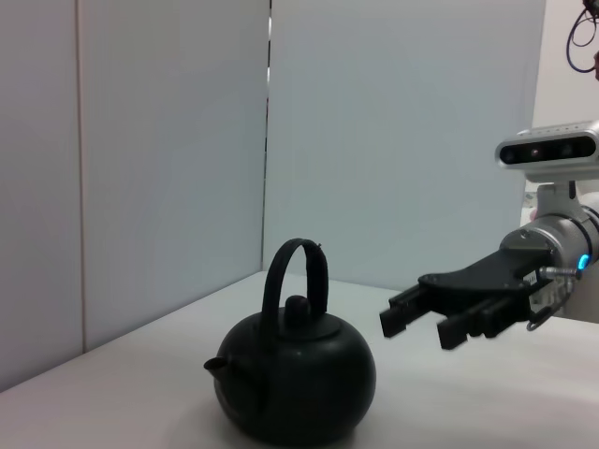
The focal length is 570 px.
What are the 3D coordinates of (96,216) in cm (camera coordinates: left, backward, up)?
(20.5, -60.0, 1.1)

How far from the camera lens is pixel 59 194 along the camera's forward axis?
1.807 feet

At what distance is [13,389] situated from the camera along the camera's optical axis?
522 millimetres

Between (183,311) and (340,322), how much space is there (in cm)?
33.4

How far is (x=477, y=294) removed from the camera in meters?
0.39

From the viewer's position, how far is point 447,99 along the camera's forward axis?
0.82 meters

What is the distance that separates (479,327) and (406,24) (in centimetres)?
56.9

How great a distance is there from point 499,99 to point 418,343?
36.4 centimetres

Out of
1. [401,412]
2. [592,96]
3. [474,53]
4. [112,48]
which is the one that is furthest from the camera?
[592,96]

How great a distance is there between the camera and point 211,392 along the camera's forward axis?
53.2cm

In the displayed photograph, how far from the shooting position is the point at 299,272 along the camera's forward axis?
0.96 m

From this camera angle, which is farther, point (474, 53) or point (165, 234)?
point (474, 53)

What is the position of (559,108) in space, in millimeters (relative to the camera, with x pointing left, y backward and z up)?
(-954, -2066, 427)

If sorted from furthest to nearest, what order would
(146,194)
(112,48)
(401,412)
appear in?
(146,194) > (112,48) > (401,412)

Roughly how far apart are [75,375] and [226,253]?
13.57 inches

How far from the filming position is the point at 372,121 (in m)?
0.87

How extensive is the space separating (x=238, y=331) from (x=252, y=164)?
1.585ft

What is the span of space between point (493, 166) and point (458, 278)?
44.5cm

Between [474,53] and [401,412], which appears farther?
[474,53]

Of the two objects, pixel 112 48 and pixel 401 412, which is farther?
pixel 112 48

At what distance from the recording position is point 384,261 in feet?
2.95

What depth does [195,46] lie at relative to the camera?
721 millimetres

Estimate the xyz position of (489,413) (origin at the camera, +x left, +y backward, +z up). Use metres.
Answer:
(-0.176, -0.514, -0.168)
